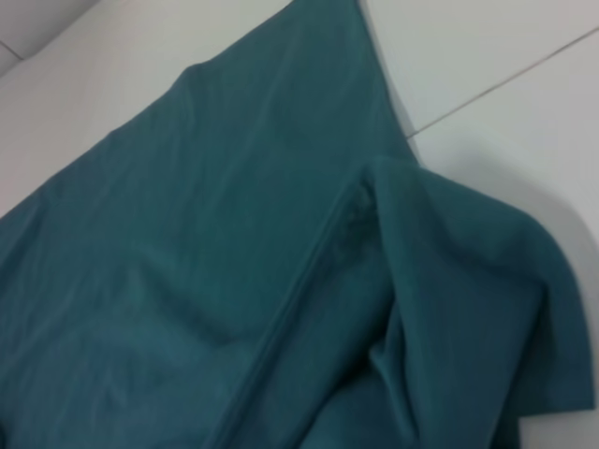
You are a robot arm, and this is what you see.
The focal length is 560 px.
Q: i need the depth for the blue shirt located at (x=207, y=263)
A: 38.4 centimetres.
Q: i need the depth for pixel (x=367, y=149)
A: 35.4 centimetres.
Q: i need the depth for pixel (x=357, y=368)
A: 25.8 centimetres.
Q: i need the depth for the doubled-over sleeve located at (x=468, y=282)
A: 23.5 centimetres.
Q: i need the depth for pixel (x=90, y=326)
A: 42.3 centimetres.
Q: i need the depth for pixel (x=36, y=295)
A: 49.6 centimetres.
